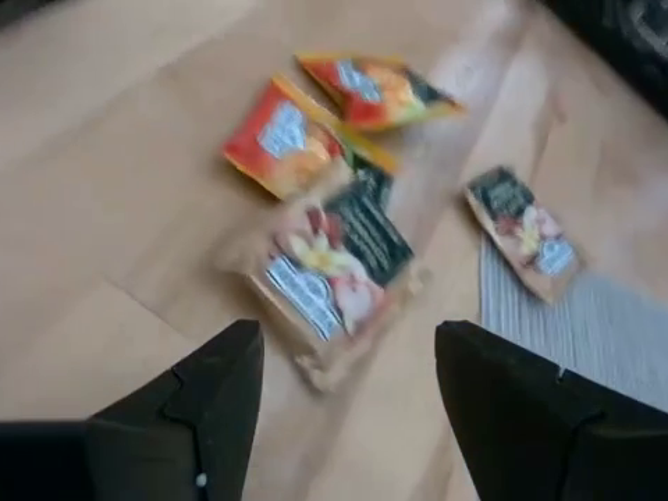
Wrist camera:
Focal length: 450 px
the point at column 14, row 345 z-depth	0.117 meters.
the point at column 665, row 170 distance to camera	0.392 meters.
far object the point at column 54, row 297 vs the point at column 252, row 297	The point at column 252, row 297.
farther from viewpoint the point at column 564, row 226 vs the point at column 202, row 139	The point at column 564, row 226.
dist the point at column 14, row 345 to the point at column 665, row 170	0.466 meters.
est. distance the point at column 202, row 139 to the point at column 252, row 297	0.068 meters.
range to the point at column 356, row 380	0.164 meters.
